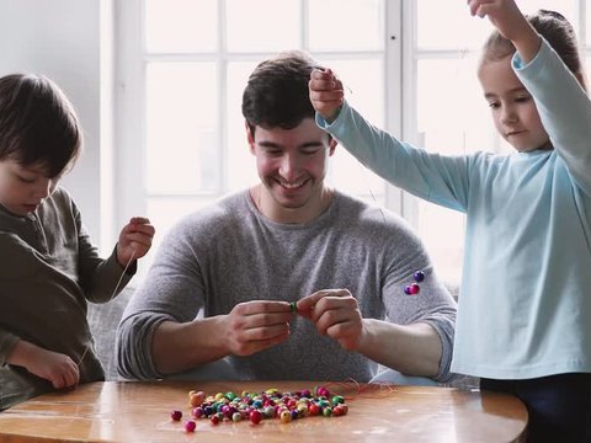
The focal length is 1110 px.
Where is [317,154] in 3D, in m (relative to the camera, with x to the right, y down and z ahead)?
(0.04, -0.13, 2.17)

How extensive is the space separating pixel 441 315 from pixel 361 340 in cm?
27

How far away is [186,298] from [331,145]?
423mm

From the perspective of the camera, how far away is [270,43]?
3.36m

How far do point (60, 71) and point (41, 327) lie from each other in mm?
1414

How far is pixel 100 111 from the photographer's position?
3.22 meters

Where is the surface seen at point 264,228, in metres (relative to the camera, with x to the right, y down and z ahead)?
(-0.06, 0.01, 2.29)

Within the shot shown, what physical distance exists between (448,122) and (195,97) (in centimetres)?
77

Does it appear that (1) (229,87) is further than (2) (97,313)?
Yes

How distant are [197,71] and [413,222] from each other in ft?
2.62

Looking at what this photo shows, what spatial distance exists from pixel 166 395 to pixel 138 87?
1737 millimetres

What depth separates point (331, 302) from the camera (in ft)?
5.90

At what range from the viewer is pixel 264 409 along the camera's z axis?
164 centimetres

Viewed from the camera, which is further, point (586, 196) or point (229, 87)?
point (229, 87)

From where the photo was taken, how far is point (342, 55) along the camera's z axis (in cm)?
330

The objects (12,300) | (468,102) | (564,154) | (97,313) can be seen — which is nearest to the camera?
(564,154)

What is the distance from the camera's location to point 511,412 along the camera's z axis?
163 centimetres

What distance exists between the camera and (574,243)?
1.68 m

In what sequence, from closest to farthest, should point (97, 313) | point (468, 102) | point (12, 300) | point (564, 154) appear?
1. point (564, 154)
2. point (12, 300)
3. point (97, 313)
4. point (468, 102)

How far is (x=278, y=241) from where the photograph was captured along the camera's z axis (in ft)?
7.47

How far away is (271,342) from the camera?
1.83 meters

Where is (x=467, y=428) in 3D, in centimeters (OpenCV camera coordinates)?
(24, 29, 155)

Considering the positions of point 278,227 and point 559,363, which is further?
point 278,227
